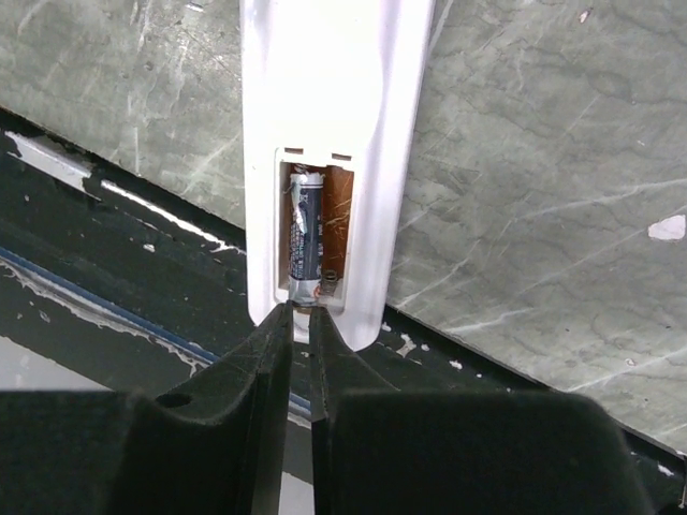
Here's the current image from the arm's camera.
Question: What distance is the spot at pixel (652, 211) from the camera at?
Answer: 0.143 m.

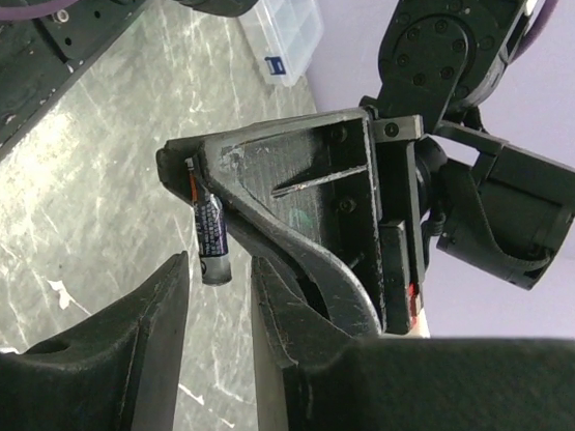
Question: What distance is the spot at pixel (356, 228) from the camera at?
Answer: 0.196 m.

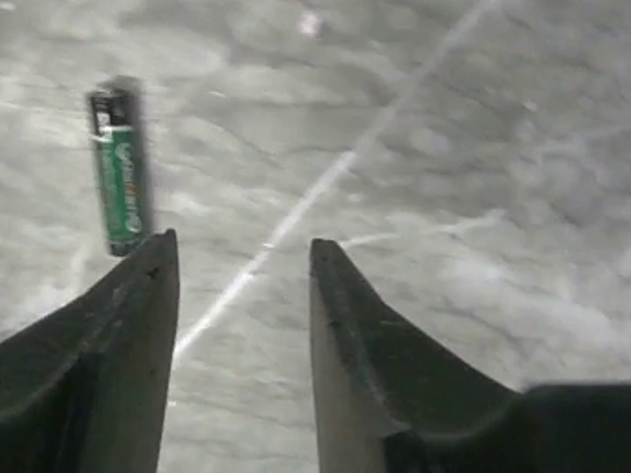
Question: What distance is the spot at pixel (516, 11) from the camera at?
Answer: 0.183 m.

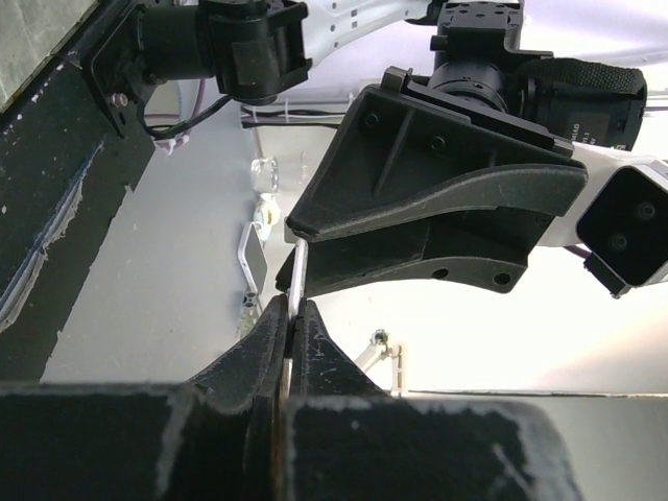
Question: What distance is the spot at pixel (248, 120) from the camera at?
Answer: 0.769 m.

